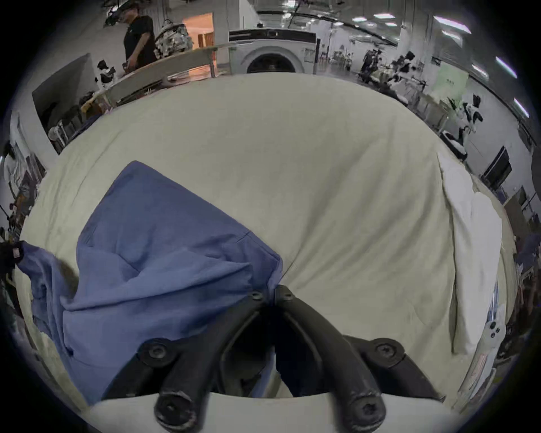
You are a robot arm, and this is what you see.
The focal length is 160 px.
(1) What distance is the spot at <274, 223> from the camera at?
[1] 3 in [2] 5 in
Solution: 2
(2) How far back from the lens is the spot at <170, 105>?
[1] 3 in [2] 24 in [3] 6 in [4] 12 in
Solution: 4
(3) Depth to the spot at <370, 317>, please.
[1] 6 in [2] 4 in
Solution: 2
(4) Say whether the spot at <267, 132> is located less than 4 in from the camera that shot this.
[1] Yes [2] No
Solution: 2
